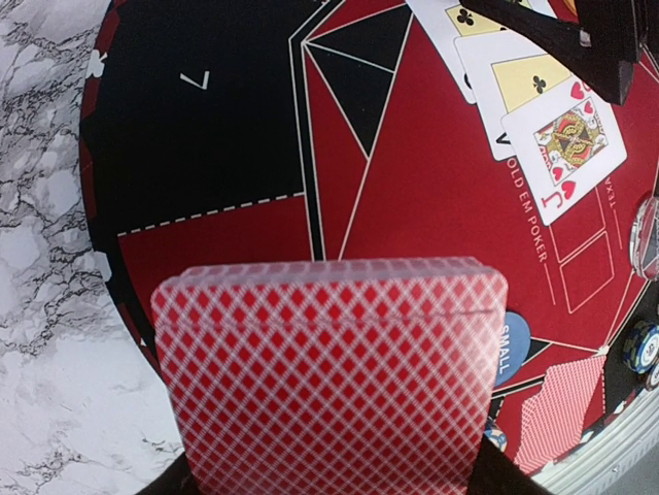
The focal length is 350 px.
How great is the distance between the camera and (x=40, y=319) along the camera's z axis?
0.142m

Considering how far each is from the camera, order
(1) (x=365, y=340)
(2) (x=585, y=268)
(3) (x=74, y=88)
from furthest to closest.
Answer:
(2) (x=585, y=268)
(3) (x=74, y=88)
(1) (x=365, y=340)

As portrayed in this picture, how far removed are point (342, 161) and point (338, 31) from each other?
60mm

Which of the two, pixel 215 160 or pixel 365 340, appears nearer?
pixel 365 340

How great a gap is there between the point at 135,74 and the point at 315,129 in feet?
0.286

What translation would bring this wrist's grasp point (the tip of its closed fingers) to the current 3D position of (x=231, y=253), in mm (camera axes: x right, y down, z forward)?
(-47, -54, 54)

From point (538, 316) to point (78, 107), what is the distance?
0.266 m

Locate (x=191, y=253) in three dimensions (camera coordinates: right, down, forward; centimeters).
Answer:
(-6.4, -0.1, 14.5)

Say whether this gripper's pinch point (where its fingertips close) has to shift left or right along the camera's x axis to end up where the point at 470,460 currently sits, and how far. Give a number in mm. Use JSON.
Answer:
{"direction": "right", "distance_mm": 29}

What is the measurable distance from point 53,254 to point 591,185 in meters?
0.297

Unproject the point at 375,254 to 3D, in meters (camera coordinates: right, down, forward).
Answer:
(0.018, 0.000, 0.155)

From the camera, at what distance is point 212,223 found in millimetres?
143

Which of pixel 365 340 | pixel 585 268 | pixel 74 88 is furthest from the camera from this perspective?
pixel 585 268

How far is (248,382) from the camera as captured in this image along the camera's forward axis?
56mm

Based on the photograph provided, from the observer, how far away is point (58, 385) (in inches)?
5.95

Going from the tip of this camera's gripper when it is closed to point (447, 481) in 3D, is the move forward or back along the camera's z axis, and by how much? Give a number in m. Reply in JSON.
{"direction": "back", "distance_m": 0.033}

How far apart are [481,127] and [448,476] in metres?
0.145

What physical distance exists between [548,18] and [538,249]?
4.59 inches

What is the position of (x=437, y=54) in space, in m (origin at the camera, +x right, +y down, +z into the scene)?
(0.047, -0.093, 0.138)

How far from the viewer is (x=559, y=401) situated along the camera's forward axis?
196mm

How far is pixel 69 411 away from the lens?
15.6cm

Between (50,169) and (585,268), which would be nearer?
(50,169)

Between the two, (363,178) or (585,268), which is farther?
(585,268)

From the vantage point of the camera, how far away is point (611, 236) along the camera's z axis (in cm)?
17.3

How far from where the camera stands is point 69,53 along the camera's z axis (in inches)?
4.58

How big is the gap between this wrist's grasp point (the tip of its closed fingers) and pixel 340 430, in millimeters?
39

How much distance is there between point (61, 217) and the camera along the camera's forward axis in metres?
0.134
